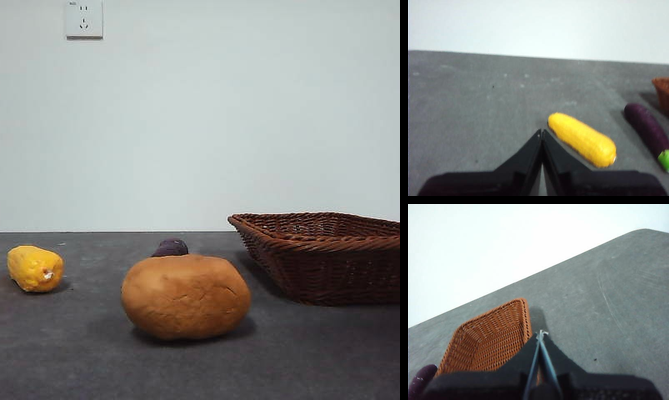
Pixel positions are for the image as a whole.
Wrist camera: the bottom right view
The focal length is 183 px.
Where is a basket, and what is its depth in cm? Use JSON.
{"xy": [489, 339], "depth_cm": 45.6}
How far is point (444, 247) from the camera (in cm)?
68.4
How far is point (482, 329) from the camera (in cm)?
46.3
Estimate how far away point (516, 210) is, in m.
0.648
